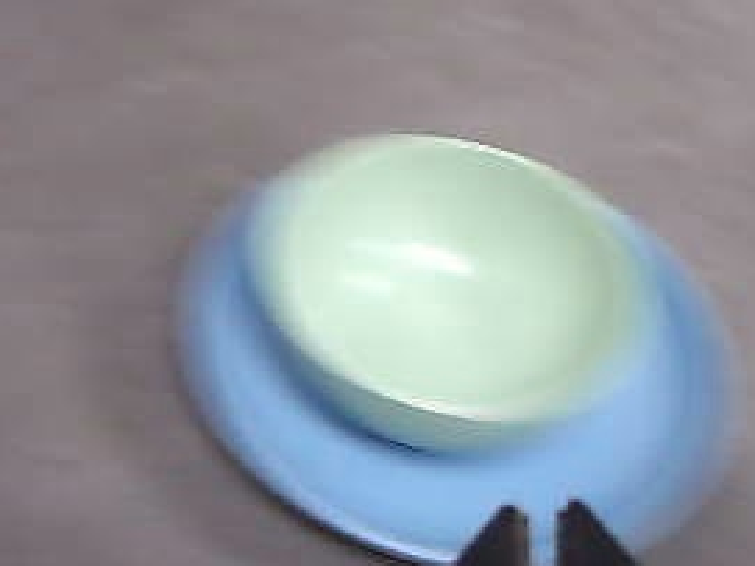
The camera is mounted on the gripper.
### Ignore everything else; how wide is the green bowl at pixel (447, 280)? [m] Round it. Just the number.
0.13

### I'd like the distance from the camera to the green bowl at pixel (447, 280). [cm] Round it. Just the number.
52

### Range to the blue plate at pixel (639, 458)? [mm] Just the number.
475

